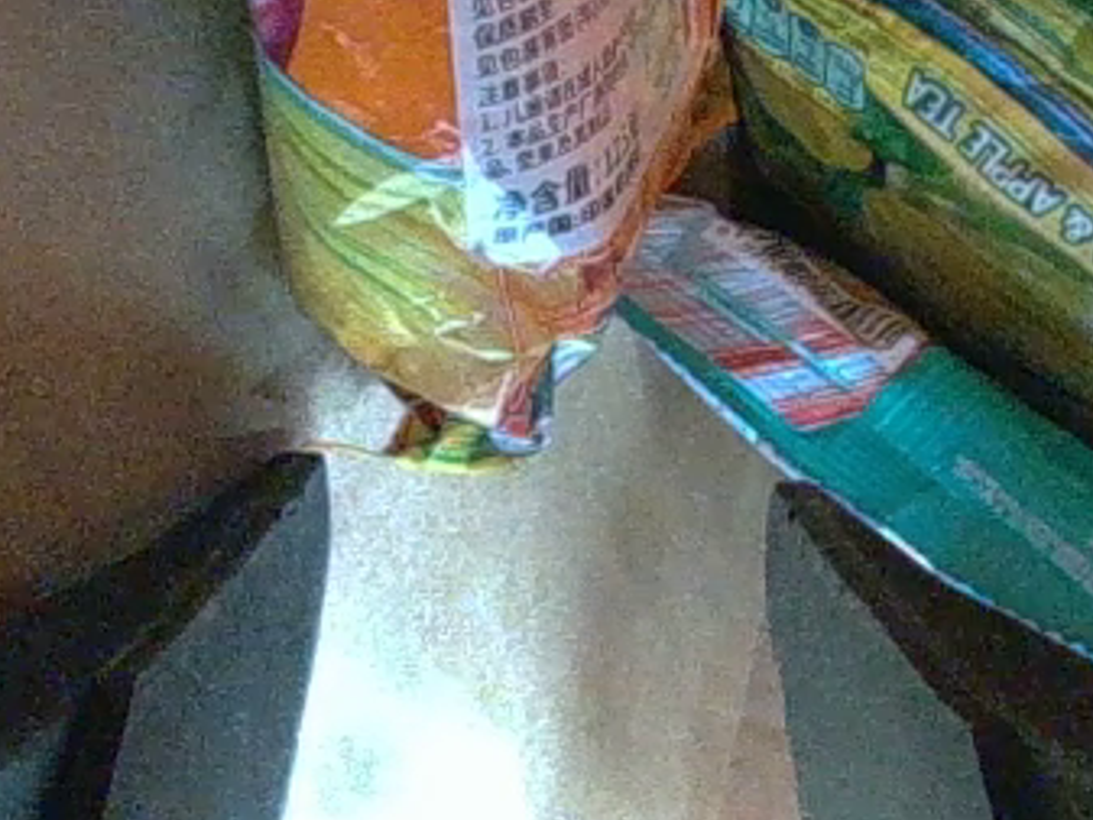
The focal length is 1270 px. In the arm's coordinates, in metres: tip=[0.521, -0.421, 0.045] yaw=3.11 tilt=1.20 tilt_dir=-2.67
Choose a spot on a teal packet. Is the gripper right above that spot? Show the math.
Teal packet: at (1026, 520)
Where the gripper would land: (359, 457)
Offset right in the image ≈ 0.050 m
Offset up in the image ≈ -0.015 m
Image right, in the arm's axes = (cos(yaw), sin(yaw)) = (cos(3.11), sin(3.11)) = (-1.000, 0.032)
Image up, in the arm's axes = (-sin(yaw), cos(yaw)) = (-0.032, -1.000)
Move = offset right · image right + offset up · image up = 0.050 · (-1.000, 0.032) + (-0.015) · (-0.032, -1.000) = (-0.050, 0.017) m
New position = tip + move = (0.521, -0.421) + (-0.050, 0.017) = (0.471, -0.404) m
Length of the move = √((-0.050)² + 0.017²) = 0.053 m
Lined up (within 0.02 m)? 0.053 ≥ 0.02, so no
